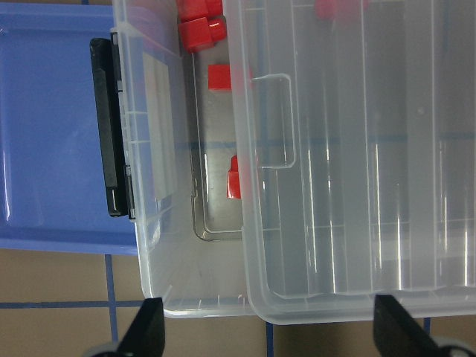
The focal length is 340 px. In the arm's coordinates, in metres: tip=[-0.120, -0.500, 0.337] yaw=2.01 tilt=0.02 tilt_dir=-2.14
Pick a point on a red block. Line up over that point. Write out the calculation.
Red block: pixel (201, 33)
Spot straight below the gripper: (253, 197)
Gap right in the picture ≈ -0.063 m
Gap up in the picture ≈ 0.215 m
Picture right, in the arm's axes = (cos(yaw), sin(yaw)) = (cos(2.01), sin(2.01)) = (-0.425, 0.905)
Picture up, in the arm's axes = (-sin(yaw), cos(yaw)) = (-0.905, -0.425)
Move = gap right × picture right + gap up × picture up = -0.063 × (-0.425, 0.905) + 0.215 × (-0.905, -0.425) = (-0.168, -0.148) m
New position = tip + move = (-0.120, -0.500) + (-0.168, -0.148) = (-0.288, -0.648) m
Distance to move = √((-0.168)² + (-0.148)²) = 0.224 m
Lined up already (within 0.02 m)? 0.224 ≥ 0.02, so no
